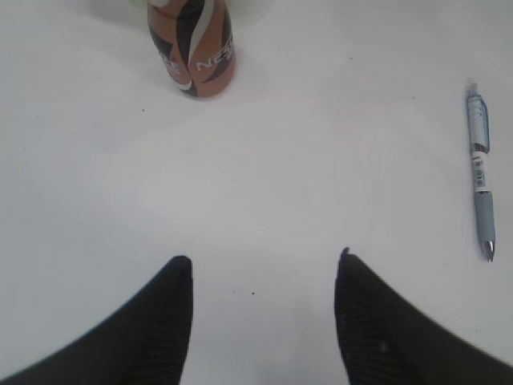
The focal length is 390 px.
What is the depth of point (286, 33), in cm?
35.9
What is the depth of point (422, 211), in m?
0.329
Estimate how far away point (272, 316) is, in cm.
31.2
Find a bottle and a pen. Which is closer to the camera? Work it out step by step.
Bottle: at (189, 30), depth ≈ 24.9 cm
Pen: at (476, 106), depth ≈ 33.9 cm
Comparison: 24.9 < 33.9
Closer to the camera: bottle
